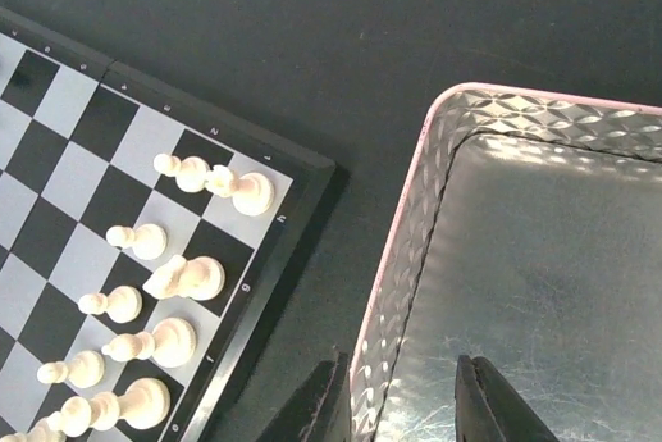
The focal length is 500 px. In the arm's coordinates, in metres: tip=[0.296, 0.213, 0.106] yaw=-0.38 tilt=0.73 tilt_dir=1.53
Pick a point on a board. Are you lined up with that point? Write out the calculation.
Board: pixel (78, 124)
Spot straight below the gripper: (474, 358)
Offset right in the image ≈ -0.193 m
Offset up in the image ≈ 0.110 m
Image right, in the arm's axes = (cos(yaw), sin(yaw)) = (cos(-0.38), sin(-0.38)) = (0.929, -0.371)
Image up, in the arm's axes = (-sin(yaw), cos(yaw)) = (0.371, 0.929)
Move = offset right * image right + offset up * image up = -0.193 * (0.929, -0.371) + 0.110 * (0.371, 0.929) = (-0.138, 0.174) m
Target = tip + move = (0.296, 0.213) + (-0.138, 0.174) = (0.158, 0.387) m
Length of the move = sqrt((-0.138)^2 + 0.174^2) = 0.222 m
Lined up (within 0.02 m)? 0.222 >= 0.02, so no
